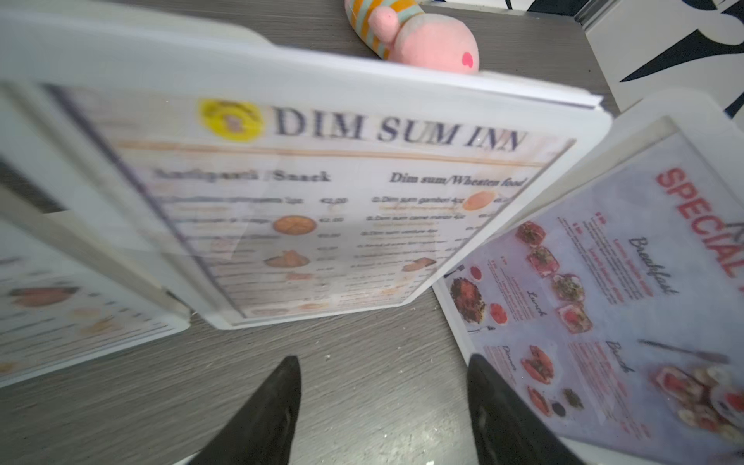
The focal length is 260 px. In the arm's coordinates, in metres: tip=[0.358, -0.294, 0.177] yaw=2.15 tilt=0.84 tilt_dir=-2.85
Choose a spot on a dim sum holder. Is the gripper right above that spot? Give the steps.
Dim sum holder: pixel (322, 202)
Spot straight below the gripper: (327, 339)
Gap right in the picture ≈ -0.024 m
Gap up in the picture ≈ 0.056 m
Picture right, in the arm's axes = (cos(yaw), sin(yaw)) = (cos(2.15), sin(2.15)) = (-0.547, 0.837)
Picture up, in the arm's axes = (-sin(yaw), cos(yaw)) = (-0.837, -0.547)
Move = gap right · picture right + gap up · picture up = -0.024 · (-0.547, 0.837) + 0.056 · (-0.837, -0.547) = (-0.034, -0.051) m
Target = tip + move = (0.358, -0.294) + (-0.034, -0.051) = (0.324, -0.345) m
Length of the move = √((-0.034)² + (-0.051)²) = 0.061 m
Lined up (within 0.02 m)? 0.061 ≥ 0.02, so no
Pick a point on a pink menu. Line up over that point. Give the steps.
Pink menu: pixel (603, 301)
Spot straight below the gripper: (327, 339)
Gap right in the picture ≈ 0.142 m
Gap up in the picture ≈ 0.025 m
Picture right, in the arm's axes = (cos(yaw), sin(yaw)) = (cos(2.15), sin(2.15)) = (-0.547, 0.837)
Picture up, in the arm's axes = (-sin(yaw), cos(yaw)) = (-0.837, -0.547)
Move = gap right · picture right + gap up · picture up = 0.142 · (-0.547, 0.837) + 0.025 · (-0.837, -0.547) = (-0.099, 0.105) m
Target = tip + move = (0.358, -0.294) + (-0.099, 0.105) = (0.259, -0.189) m
Length of the move = √((-0.099)² + 0.105²) = 0.144 m
Lined up to begin with (within 0.02 m)? 0.144 ≥ 0.02, so no
